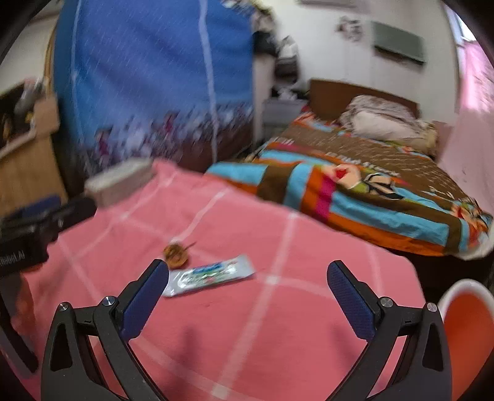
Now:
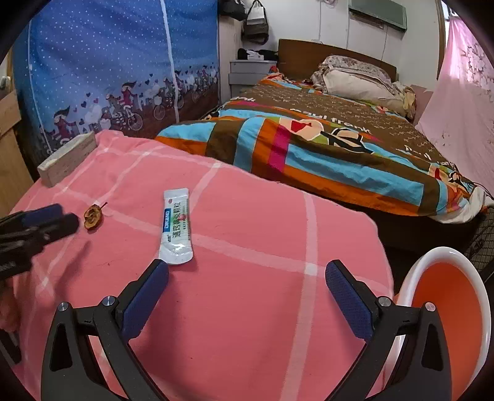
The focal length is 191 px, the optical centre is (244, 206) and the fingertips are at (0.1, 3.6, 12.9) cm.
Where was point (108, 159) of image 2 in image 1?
[174, 194]
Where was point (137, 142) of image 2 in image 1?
[201, 181]
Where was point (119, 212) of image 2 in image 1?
[205, 254]
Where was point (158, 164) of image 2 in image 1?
[236, 210]
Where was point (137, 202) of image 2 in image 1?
[224, 246]
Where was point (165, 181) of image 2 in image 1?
[250, 228]
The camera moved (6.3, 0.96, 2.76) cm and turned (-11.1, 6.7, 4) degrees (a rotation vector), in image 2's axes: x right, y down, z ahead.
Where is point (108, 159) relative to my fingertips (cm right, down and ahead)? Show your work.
In image 1: (174, 194)
Lens distortion: too large to triangulate
Estimated depth ≈ 22.4 cm
Right of the camera ≈ -20.3 cm
Down from the camera ≈ -6.9 cm
From the fingertips = (right, down, depth) − fingertips = (-20.3, -6.9, 22.4) − (0.1, 3.6, 12.9) = (-20.4, -10.5, 9.5) cm
Between the fingers? no
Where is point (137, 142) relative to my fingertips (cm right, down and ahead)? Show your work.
In image 1: (201, 181)
Lens distortion: too large to triangulate
Estimated depth ≈ 25.6 cm
Right of the camera ≈ -17.1 cm
Down from the camera ≈ -10.2 cm
From the fingertips = (right, down, depth) − fingertips = (-17.1, -10.2, 25.6) − (0.1, 3.6, 12.9) = (-17.2, -13.8, 12.7) cm
Between the fingers? no
